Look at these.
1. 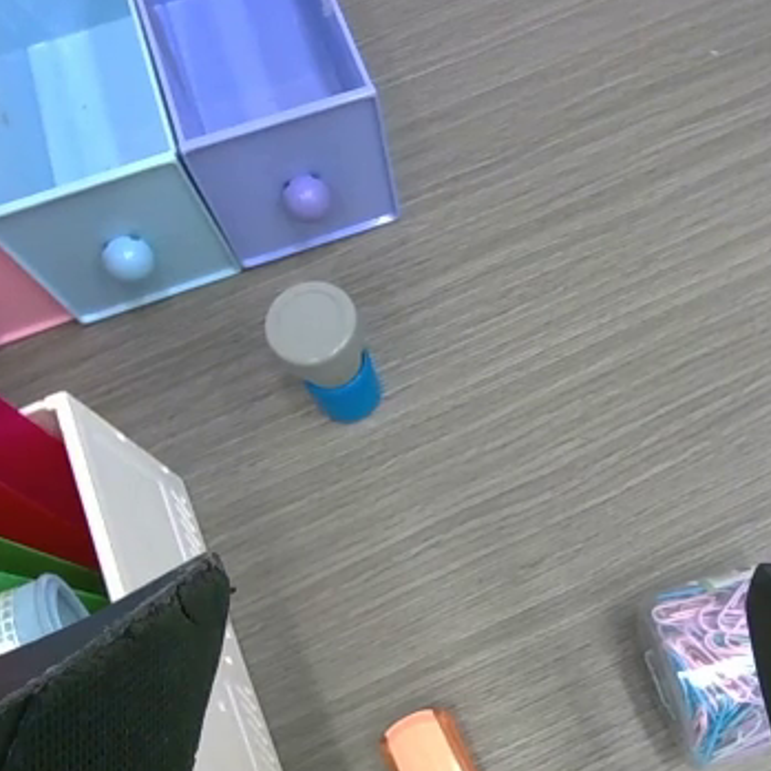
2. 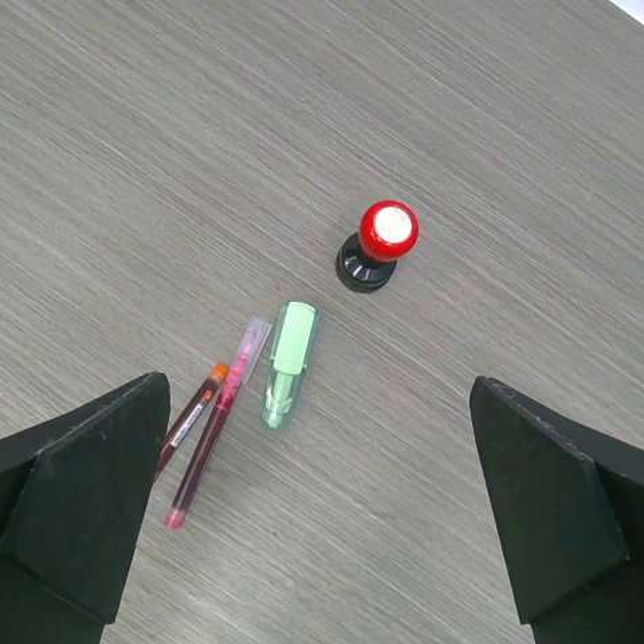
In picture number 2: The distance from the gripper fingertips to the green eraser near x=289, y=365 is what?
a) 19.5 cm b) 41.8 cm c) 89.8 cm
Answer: a
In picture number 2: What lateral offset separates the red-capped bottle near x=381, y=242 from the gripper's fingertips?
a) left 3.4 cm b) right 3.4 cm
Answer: b
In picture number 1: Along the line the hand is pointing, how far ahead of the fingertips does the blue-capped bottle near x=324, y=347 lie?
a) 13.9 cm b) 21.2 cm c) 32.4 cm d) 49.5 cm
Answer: a
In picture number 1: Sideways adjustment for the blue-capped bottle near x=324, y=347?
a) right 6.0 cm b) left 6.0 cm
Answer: b
